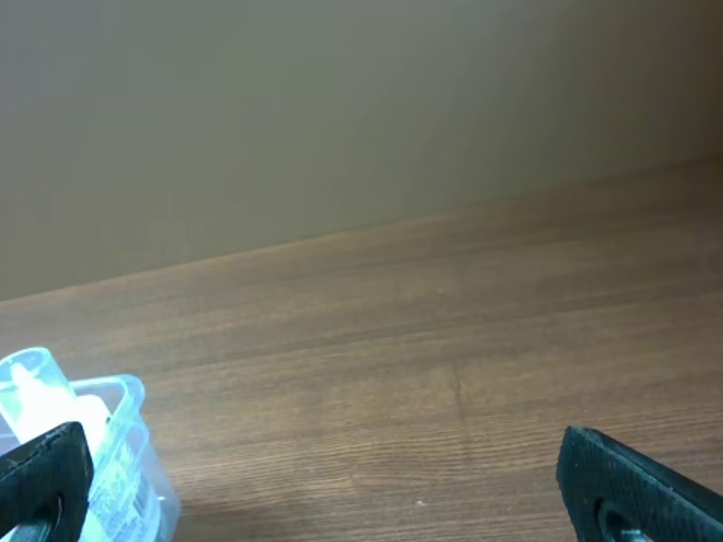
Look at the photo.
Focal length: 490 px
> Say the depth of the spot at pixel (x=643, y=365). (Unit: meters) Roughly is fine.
0.34
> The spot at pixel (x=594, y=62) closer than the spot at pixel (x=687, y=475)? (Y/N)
N.
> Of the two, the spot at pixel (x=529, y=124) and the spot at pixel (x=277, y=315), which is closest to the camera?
spot at pixel (x=277, y=315)
